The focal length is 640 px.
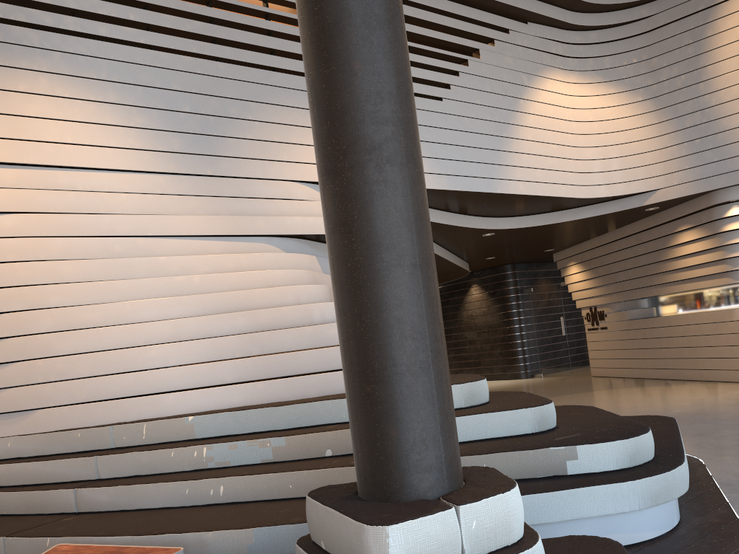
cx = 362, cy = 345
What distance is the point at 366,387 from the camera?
83.5 inches

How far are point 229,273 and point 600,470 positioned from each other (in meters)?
3.24

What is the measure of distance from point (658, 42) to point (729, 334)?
4269 mm

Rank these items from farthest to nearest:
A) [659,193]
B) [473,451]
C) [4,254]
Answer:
[659,193] > [4,254] > [473,451]

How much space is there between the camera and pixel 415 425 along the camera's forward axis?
209 cm

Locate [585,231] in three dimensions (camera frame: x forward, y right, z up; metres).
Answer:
(11.01, 3.87, 1.97)

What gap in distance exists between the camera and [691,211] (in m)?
9.10

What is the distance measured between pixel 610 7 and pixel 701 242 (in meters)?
3.54

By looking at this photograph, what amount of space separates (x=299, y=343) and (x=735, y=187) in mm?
6822

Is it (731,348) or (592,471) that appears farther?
(731,348)

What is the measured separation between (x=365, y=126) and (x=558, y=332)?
12.9 m

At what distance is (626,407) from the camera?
27.1 ft

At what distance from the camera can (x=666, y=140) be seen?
28.7 ft

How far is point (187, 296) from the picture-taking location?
494 cm

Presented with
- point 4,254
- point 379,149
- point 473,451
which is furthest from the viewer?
point 4,254

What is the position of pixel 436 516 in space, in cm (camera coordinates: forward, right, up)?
(190, 22, -51)

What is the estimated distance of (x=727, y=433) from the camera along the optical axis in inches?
231

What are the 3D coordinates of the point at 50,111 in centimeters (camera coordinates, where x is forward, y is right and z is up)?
(482, -236, 178)

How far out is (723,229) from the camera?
28.8 feet

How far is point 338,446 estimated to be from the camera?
13.2 ft

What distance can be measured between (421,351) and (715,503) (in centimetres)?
284

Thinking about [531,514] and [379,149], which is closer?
[379,149]
